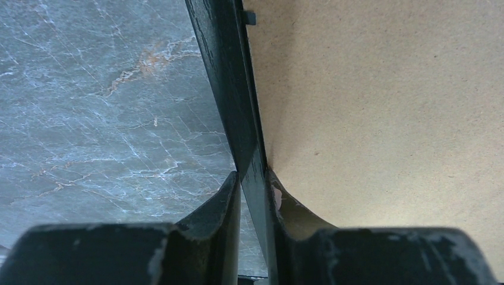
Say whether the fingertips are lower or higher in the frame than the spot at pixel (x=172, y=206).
Higher.

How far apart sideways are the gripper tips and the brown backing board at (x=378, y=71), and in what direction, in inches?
Right by 2.0 in.

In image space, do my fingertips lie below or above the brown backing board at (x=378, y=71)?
Below.

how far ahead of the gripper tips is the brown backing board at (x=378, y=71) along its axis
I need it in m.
Approximately 0.008 m.

